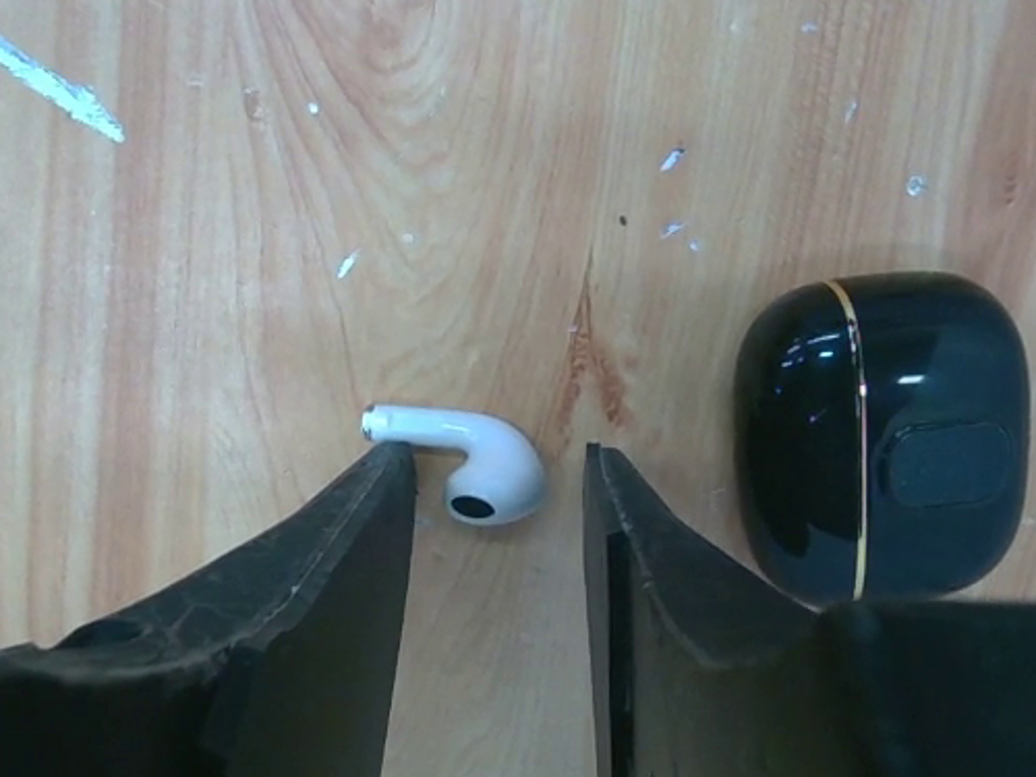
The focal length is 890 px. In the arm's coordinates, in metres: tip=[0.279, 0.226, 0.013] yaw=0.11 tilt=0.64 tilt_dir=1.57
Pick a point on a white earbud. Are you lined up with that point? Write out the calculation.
White earbud: pixel (494, 492)
Going straight down, the gripper lands at: (490, 471)
Gap right in the picture: about 0.001 m
Gap up in the picture: about -0.004 m
Picture right, in the arm's axes = (cos(yaw), sin(yaw)) = (cos(0.11), sin(0.11)) = (0.994, 0.110)
Picture up, in the arm's axes = (-sin(yaw), cos(yaw)) = (-0.110, 0.994)
Move = gap right * picture right + gap up * picture up = 0.001 * (0.994, 0.110) + (-0.004) * (-0.110, 0.994) = (0.001, -0.004) m
Goal = tip + move = (0.279, 0.226) + (0.001, -0.004) = (0.280, 0.222) m
Length of the move = sqrt(0.001^2 + (-0.004)^2) = 0.004 m
Lined up (within 0.02 m)? 0.004 < 0.02, so yes
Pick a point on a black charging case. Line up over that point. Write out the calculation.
Black charging case: pixel (879, 359)
Going straight down, the gripper lands at: (490, 471)
Gap right in the picture: about 0.056 m
Gap up in the picture: about 0.023 m
Picture right, in the arm's axes = (cos(yaw), sin(yaw)) = (cos(0.11), sin(0.11)) = (0.994, 0.110)
Picture up, in the arm's axes = (-sin(yaw), cos(yaw)) = (-0.110, 0.994)
Move = gap right * picture right + gap up * picture up = 0.056 * (0.994, 0.110) + 0.023 * (-0.110, 0.994) = (0.053, 0.029) m
Goal = tip + move = (0.279, 0.226) + (0.053, 0.029) = (0.332, 0.255) m
Length of the move = sqrt(0.053^2 + 0.029^2) = 0.060 m
Lined up before the move (within 0.02 m)? 0.060 >= 0.02, so no
